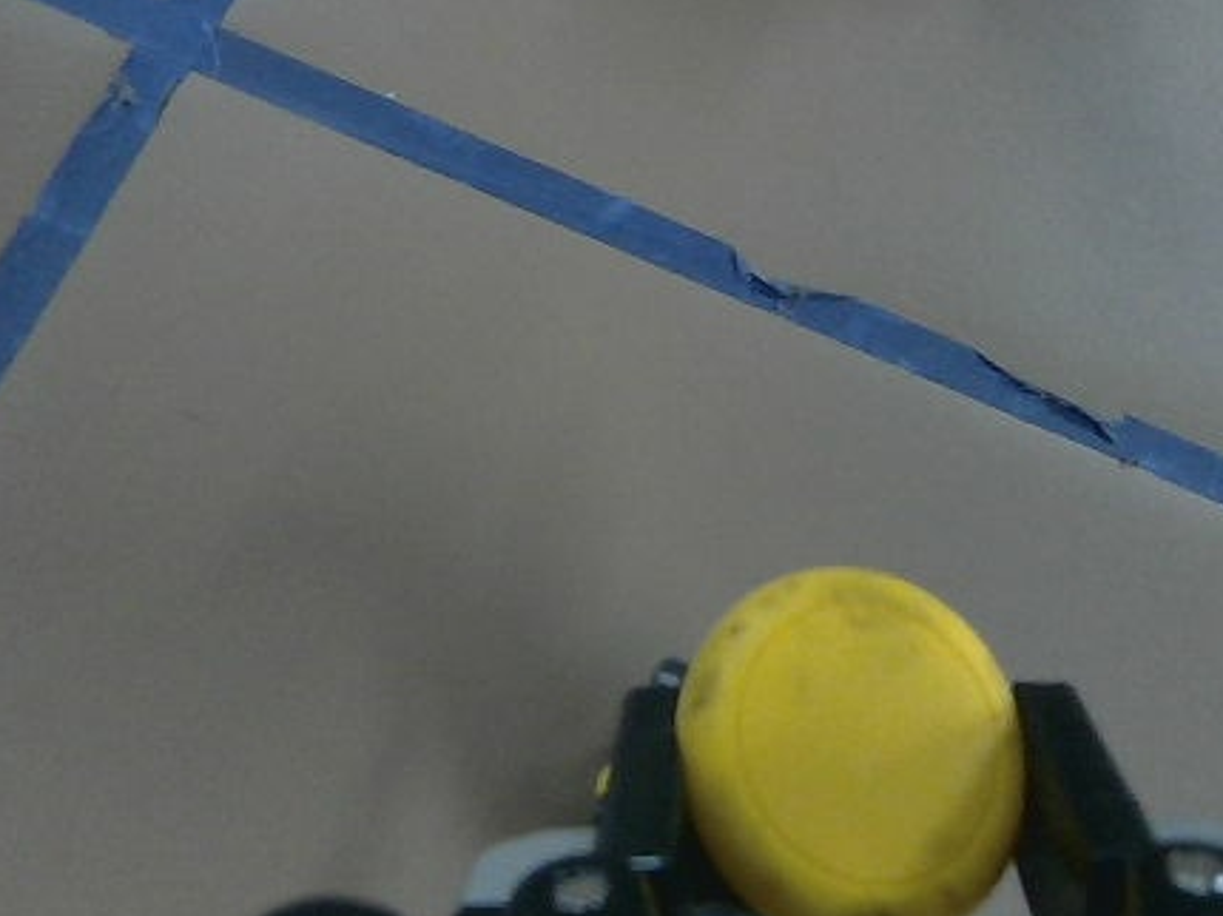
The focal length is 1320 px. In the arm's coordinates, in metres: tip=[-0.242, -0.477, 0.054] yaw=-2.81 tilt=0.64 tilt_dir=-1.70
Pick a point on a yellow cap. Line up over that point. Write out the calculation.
Yellow cap: pixel (848, 741)
Where the gripper would land: (848, 769)
Gap right in the image ~ -0.007 m
Gap up in the image ~ 0.001 m
Image right, in the arm's axes = (cos(yaw), sin(yaw)) = (cos(-2.81), sin(-2.81)) = (-0.946, -0.326)
Image up, in the arm's axes = (-sin(yaw), cos(yaw)) = (0.326, -0.946)
Move = gap right * image right + gap up * image up = -0.007 * (-0.946, -0.326) + 0.001 * (0.326, -0.946) = (0.007, 0.001) m
Target = tip + move = (-0.242, -0.477) + (0.007, 0.001) = (-0.235, -0.476) m
Distance to move = sqrt(0.007**2 + 0.001**2) = 0.007 m
Lined up already (within 0.02 m)? 0.007 < 0.02, so yes
